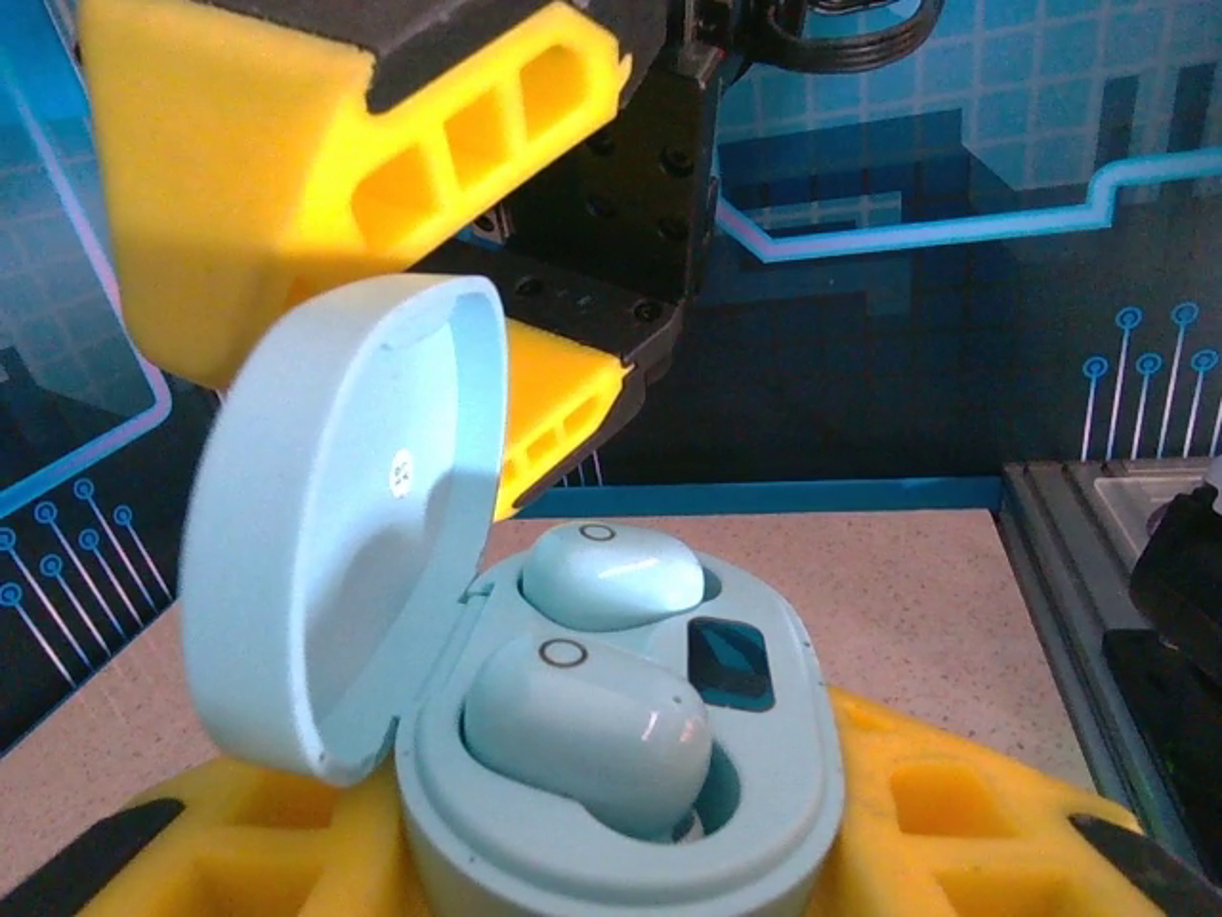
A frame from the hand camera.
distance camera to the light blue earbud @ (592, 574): 3.2 inches
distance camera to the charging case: 2.6 inches
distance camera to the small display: 2.9 inches
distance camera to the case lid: 2.5 inches
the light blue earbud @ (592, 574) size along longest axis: 0.8 inches
